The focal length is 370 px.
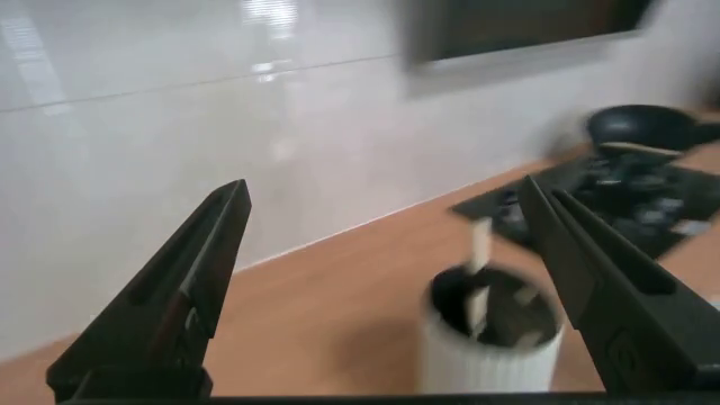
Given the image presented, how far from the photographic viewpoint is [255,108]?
699 millimetres

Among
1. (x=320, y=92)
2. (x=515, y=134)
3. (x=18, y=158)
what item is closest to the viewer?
(x=18, y=158)

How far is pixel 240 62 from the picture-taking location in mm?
652

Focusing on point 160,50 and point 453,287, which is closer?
point 453,287

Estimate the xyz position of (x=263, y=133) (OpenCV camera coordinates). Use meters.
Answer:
(-0.186, -0.148, 0.726)

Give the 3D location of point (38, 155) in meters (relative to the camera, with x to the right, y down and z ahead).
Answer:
(-0.486, -0.079, 0.552)

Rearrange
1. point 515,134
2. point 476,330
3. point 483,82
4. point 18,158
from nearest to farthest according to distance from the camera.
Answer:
point 476,330
point 18,158
point 483,82
point 515,134

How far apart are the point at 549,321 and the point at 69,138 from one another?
27.86 inches

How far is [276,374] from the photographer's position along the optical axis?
553mm

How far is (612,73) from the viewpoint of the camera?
1.36m

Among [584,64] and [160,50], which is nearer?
[160,50]

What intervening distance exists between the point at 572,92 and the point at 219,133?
1221mm

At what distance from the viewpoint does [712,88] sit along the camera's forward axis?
1.61 meters

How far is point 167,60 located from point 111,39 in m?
0.08

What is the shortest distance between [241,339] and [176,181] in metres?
0.31

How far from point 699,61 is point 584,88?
29.23 inches

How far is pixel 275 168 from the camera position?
77.0 cm

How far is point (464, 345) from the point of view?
0.34 meters

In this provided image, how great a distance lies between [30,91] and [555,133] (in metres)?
1.46

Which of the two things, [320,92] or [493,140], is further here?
[493,140]

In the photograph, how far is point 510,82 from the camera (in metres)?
1.08

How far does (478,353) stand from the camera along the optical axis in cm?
34.2

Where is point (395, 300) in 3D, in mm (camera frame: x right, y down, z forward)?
(72, 176, 690)
